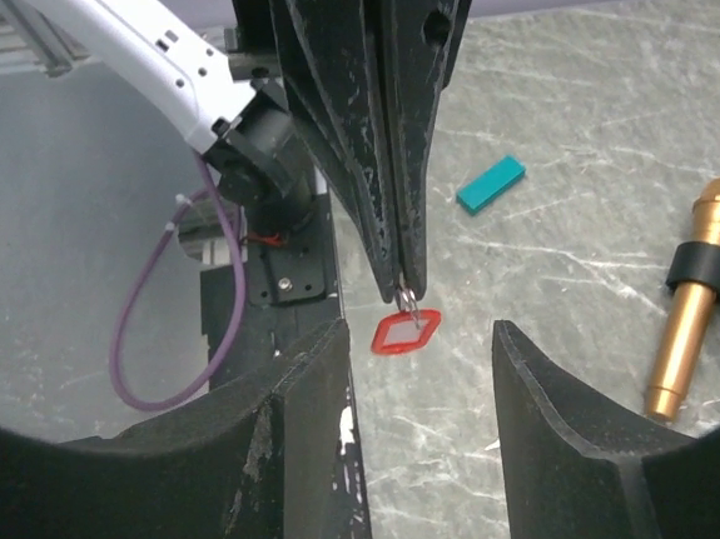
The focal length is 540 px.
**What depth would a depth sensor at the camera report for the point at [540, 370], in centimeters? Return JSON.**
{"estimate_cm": 9.9}

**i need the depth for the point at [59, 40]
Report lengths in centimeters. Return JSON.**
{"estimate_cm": 66.6}

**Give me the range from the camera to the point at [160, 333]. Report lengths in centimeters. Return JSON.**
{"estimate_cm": 51.3}

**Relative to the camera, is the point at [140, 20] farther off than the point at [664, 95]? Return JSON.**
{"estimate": false}

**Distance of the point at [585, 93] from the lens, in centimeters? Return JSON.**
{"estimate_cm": 59.0}

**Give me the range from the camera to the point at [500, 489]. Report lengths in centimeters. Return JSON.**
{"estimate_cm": 41.8}

